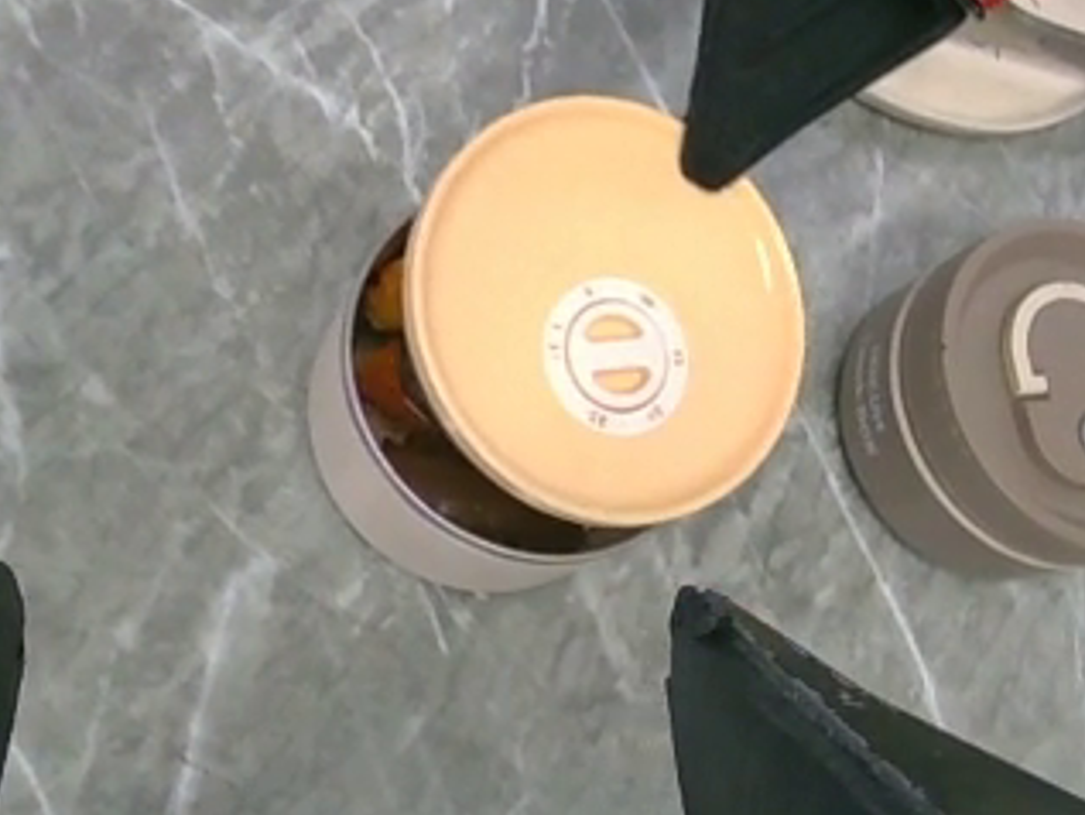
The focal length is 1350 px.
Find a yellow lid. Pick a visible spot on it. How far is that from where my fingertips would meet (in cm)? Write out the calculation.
Where the fingertips would meet: at (342, 613), depth ≈ 14.9 cm
Yellow lid: at (600, 306), depth ≈ 35.5 cm
Forward = object depth - fingertip depth = 35.5 - 14.9 = 20.6 cm
Right of the fingertips ≈ 6.0 cm
Down from the fingertips ≈ -5.7 cm
Total distance = sqrt(forward^2 + right^2 + down^2) = sqrt(20.6^2 + 6.0^2 + (-5.7)^2) = 22.2 cm
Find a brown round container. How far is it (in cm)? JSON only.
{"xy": [1035, 395], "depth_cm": 43.1}
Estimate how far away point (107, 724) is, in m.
0.389
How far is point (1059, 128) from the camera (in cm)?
54.8
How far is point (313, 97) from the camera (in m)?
0.460
